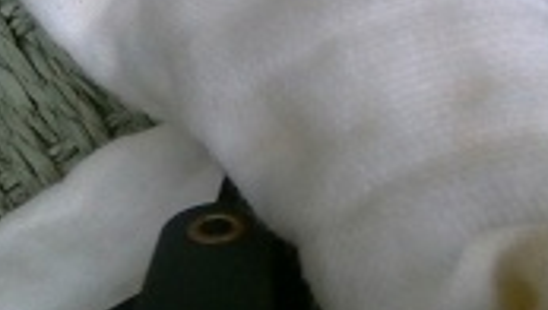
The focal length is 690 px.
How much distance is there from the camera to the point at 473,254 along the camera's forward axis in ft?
0.220

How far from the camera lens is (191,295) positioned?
7.0cm

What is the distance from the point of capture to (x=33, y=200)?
109 millimetres

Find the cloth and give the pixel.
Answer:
[391,90]

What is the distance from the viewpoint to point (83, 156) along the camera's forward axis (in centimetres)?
10.4

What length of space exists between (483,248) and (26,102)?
0.286ft

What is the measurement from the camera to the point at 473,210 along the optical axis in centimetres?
6.8

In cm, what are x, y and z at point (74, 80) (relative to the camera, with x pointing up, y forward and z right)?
(1.2, 11.5, -3.2)

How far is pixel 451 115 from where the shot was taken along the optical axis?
71mm

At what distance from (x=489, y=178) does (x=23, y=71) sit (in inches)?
3.42

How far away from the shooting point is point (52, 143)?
110 mm

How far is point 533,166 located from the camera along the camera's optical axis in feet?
0.221

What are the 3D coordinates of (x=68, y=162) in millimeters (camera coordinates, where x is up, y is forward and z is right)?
(-1, 107, -30)
